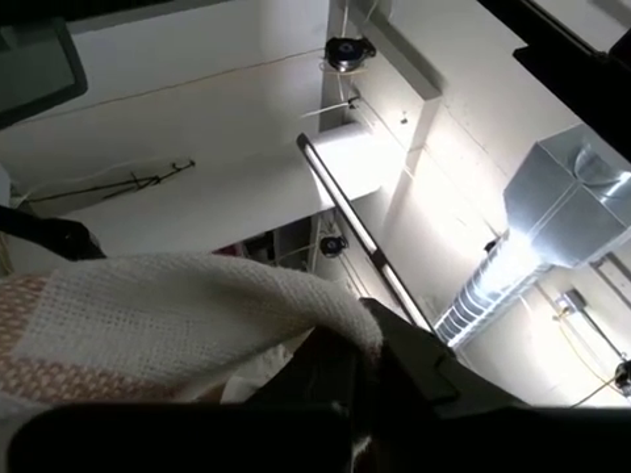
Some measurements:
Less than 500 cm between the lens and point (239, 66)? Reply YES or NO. YES
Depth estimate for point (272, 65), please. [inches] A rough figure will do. 110 in
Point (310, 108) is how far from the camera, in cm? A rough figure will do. 326 cm
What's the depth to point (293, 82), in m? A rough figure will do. 2.99 m
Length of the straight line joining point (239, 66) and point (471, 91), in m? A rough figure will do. 1.41 m
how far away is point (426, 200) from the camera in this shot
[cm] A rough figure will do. 308 cm
